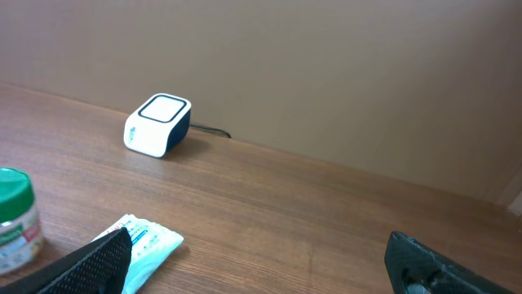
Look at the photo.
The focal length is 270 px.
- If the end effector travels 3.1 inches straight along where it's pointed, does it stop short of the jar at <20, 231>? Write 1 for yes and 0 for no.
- 1
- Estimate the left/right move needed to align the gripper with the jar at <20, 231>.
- My estimate is 8.8 inches to the left.
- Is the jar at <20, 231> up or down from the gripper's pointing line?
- You'd move down.
